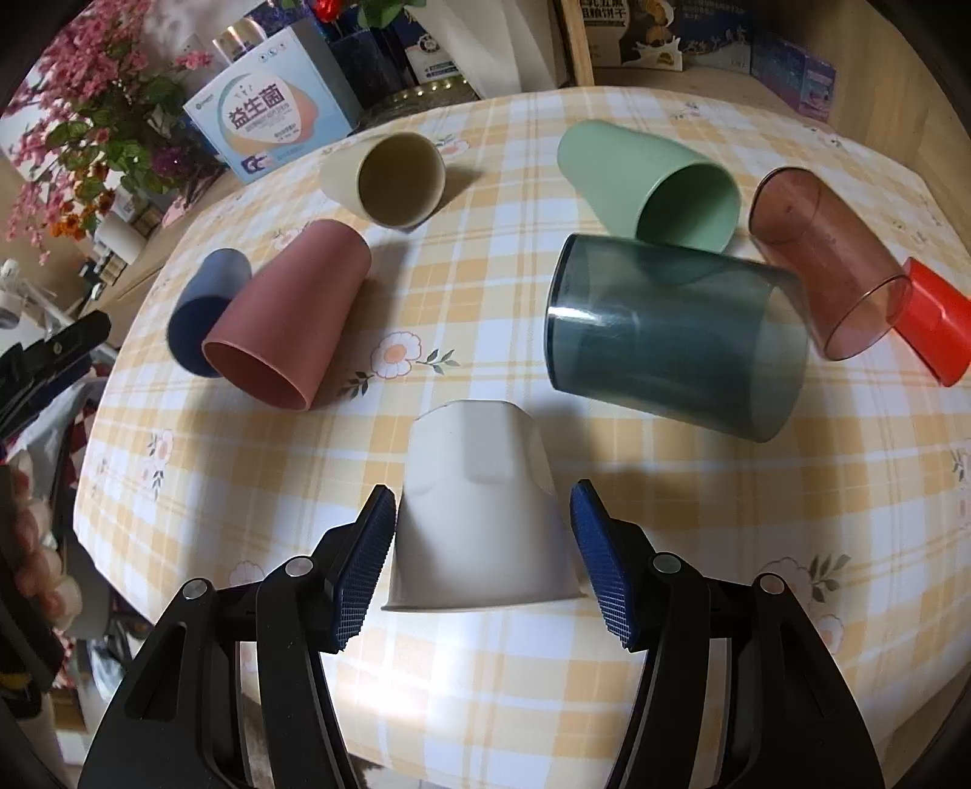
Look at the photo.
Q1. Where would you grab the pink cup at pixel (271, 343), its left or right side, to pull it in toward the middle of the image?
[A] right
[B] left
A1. A

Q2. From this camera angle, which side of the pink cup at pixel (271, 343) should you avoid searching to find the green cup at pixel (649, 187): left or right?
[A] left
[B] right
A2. A

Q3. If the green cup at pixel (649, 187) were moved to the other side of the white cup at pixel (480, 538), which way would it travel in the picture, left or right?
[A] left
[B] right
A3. A

